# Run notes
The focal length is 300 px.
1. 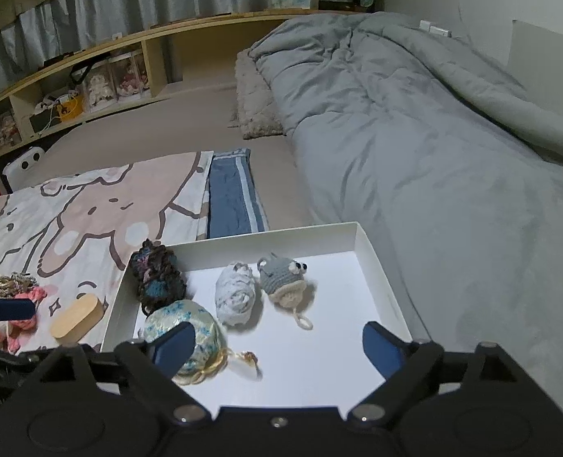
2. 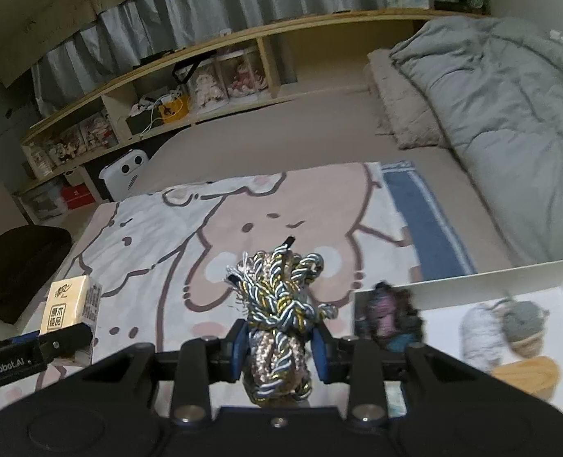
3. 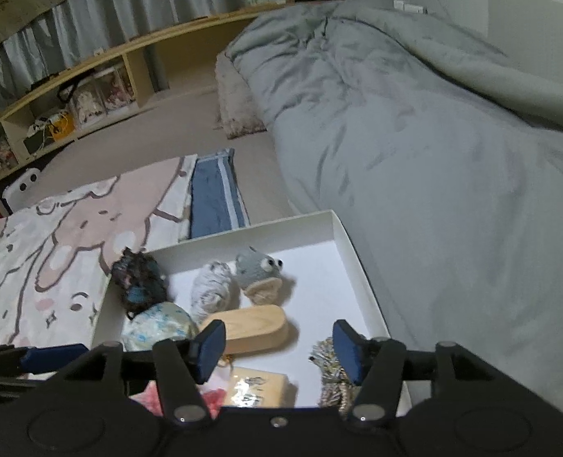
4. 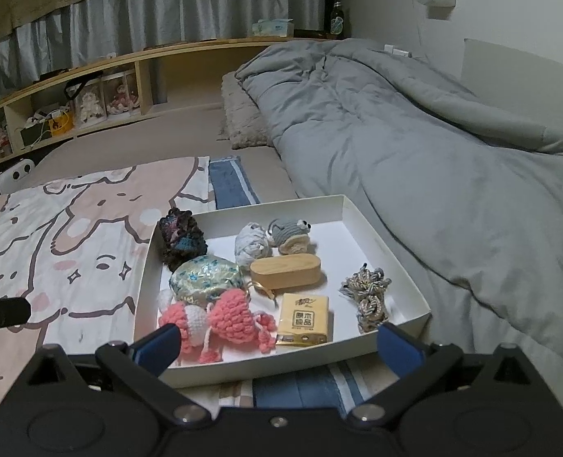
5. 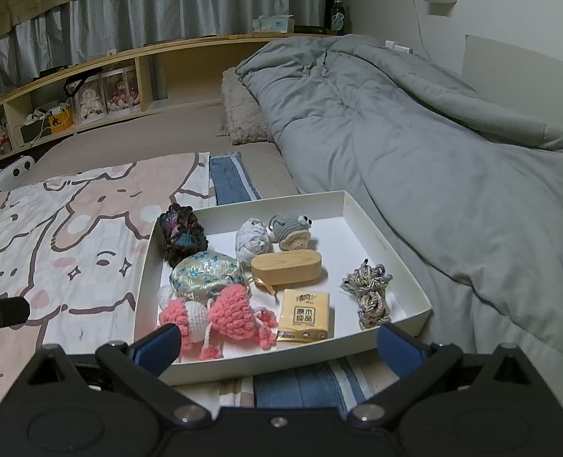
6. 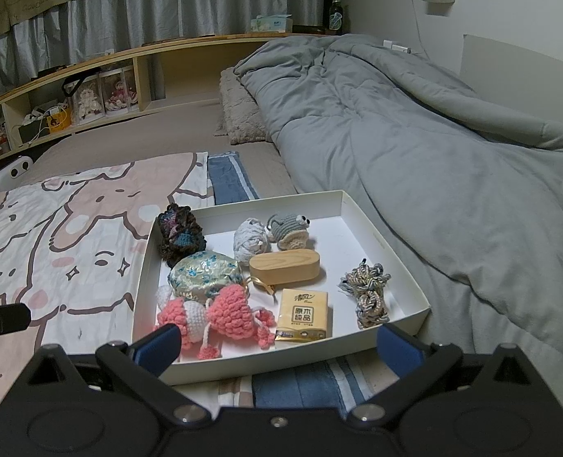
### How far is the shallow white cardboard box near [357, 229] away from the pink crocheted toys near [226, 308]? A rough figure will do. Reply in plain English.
Roughly 0.25 meters.

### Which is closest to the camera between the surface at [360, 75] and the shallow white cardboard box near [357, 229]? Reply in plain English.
The shallow white cardboard box near [357, 229] is nearer the lens.

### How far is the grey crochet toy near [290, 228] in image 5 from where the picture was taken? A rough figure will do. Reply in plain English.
Around 0.43 meters.

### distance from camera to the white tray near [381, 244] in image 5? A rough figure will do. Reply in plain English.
I'd say 0.40 meters.

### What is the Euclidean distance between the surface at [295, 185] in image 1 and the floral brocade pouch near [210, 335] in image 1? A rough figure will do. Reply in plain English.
Just about 0.38 meters.

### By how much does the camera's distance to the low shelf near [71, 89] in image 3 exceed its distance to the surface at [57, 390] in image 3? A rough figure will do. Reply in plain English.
0.92 meters more distance.

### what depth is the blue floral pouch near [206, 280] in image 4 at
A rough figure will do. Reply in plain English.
Maybe 0.37 meters.

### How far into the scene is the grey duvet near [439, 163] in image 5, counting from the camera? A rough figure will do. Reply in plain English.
About 0.41 meters.

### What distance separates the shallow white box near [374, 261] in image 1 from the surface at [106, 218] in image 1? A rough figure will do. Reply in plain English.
About 0.49 meters, straight-line.

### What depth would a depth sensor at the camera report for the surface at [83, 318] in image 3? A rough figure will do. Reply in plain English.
Approximately 0.38 meters.

